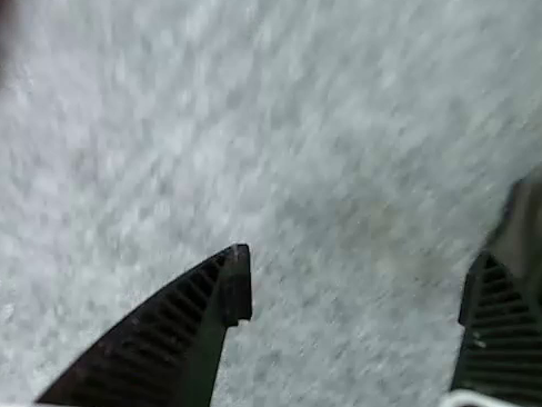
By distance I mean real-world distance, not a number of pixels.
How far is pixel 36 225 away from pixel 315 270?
8.4cm

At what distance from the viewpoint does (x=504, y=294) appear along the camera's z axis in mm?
105

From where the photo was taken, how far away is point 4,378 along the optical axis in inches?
6.71

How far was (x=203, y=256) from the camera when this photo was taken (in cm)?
15.4

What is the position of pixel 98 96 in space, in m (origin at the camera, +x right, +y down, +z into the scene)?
(-0.046, -0.029, 0.134)

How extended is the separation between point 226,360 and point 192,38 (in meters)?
0.103

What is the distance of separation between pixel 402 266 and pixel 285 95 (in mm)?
65

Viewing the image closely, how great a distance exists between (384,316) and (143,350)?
0.094 meters

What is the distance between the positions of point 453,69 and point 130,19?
85mm

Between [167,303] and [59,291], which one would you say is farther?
[59,291]

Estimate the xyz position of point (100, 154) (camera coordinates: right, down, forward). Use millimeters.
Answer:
(-48, -14, 141)

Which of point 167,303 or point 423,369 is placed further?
point 423,369

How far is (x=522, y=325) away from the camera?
0.096m

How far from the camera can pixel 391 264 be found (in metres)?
0.157

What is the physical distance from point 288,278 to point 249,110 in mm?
54

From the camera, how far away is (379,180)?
0.478 ft

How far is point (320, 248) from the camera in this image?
0.506 feet

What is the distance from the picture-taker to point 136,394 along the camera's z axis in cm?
8.4

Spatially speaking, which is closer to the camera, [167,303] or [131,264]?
[167,303]

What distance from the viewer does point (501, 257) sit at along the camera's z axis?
0.153 metres

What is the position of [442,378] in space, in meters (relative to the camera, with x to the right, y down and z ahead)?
(0.058, 0.059, 0.175)
